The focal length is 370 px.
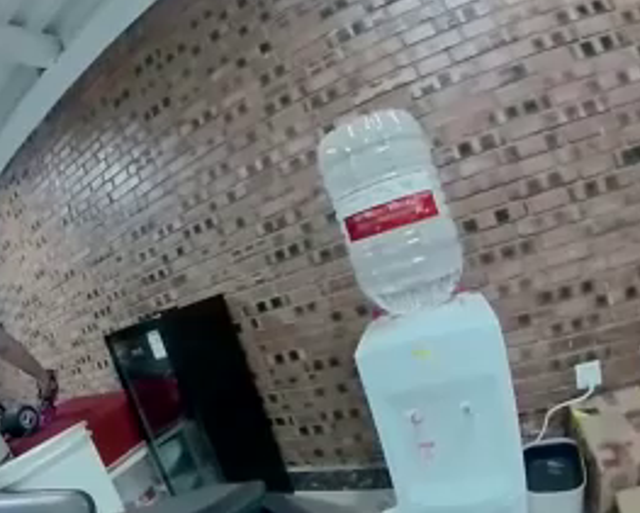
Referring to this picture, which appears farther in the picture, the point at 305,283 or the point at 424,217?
the point at 305,283

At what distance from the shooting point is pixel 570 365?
3.690 feet

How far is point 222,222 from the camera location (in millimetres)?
1499

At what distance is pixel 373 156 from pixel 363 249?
18.9cm

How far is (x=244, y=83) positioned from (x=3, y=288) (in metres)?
2.591

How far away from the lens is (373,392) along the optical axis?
0.740 meters

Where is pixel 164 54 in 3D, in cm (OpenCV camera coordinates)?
(-66.3, -93.2, 148.3)

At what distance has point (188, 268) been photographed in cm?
159.5

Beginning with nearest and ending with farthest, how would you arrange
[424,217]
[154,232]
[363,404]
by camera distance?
[424,217] → [363,404] → [154,232]

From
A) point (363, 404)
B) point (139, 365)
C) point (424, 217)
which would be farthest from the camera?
point (363, 404)

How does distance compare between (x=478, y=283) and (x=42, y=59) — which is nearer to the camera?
(x=478, y=283)

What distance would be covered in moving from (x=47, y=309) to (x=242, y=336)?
162.4 centimetres

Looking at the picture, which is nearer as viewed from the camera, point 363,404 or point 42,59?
point 363,404

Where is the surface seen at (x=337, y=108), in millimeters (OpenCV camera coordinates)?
(67, -522, 1282)

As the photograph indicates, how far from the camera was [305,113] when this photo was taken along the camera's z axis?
1323 mm

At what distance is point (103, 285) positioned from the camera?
1.824 meters

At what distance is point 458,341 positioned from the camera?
2.236 feet

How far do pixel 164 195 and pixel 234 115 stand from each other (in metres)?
0.498

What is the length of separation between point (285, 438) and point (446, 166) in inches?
51.21

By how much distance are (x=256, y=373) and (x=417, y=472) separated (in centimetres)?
95.1

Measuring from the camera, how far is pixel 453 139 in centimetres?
117.9

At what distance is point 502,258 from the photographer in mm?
1173

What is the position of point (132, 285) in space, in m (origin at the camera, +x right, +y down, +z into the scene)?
(-0.968, 0.135, 1.740)
